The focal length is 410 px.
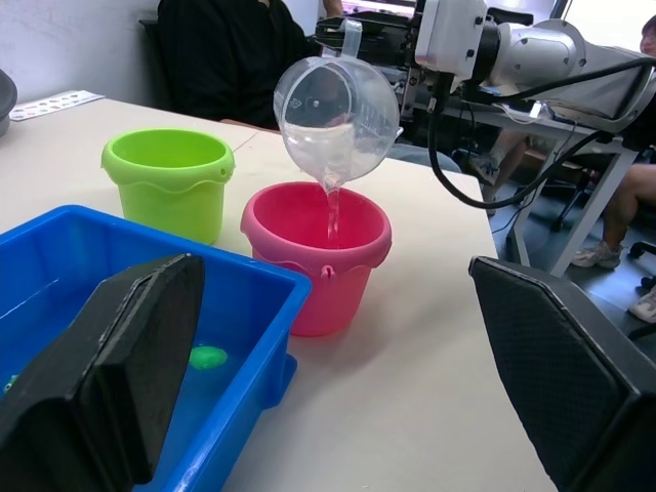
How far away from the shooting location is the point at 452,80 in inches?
11.67

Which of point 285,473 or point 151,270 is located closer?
point 151,270

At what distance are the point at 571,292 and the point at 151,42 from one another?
102.5 cm

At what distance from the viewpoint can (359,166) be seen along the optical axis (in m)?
0.30

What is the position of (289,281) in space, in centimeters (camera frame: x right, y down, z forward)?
(-2.4, 2.2, 25.8)

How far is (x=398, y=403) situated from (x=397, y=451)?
0.04 m

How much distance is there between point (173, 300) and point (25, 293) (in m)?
0.27

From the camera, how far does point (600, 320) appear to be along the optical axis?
2.60 inches

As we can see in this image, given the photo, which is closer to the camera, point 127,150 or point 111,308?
point 111,308

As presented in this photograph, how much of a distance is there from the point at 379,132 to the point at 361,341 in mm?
169

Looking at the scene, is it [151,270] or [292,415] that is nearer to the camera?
[151,270]

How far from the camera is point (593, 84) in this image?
12.69 inches

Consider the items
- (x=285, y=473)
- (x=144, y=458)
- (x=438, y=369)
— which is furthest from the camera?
(x=438, y=369)

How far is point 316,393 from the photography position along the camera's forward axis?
287mm

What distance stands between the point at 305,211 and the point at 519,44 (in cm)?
21.5

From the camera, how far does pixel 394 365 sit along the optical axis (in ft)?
1.06

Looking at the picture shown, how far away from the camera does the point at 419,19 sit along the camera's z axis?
0.28m

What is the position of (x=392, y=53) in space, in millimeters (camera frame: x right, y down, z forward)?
(50, -150, 313)

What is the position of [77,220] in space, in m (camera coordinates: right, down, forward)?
(-0.184, -0.019, 0.294)

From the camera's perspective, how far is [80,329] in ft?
0.20

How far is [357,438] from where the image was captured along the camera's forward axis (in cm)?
26.5

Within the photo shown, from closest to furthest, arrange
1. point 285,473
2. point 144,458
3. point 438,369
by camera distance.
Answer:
point 144,458
point 285,473
point 438,369

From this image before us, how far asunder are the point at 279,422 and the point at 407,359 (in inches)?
4.75
